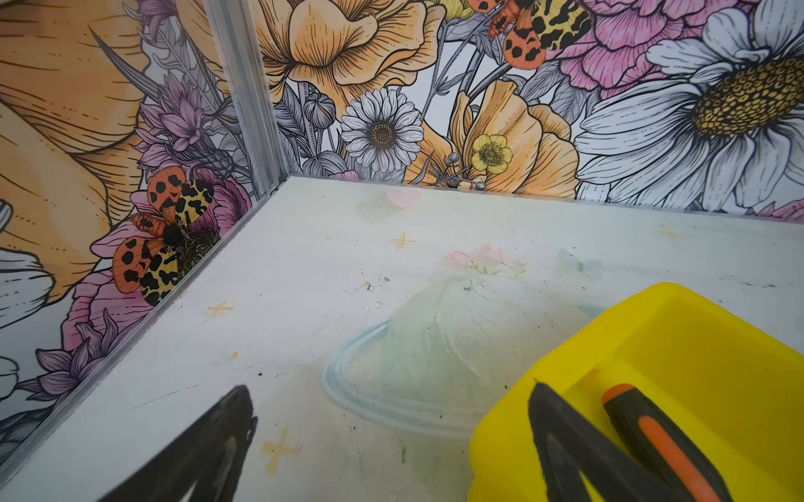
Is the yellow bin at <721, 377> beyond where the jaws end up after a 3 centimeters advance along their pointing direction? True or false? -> true
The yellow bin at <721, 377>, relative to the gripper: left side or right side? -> Right for the yellow bin at <721, 377>.
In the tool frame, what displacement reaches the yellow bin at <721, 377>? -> The gripper should go 20.2 centimeters to the right, 5.8 centimeters down and 5.6 centimeters forward.
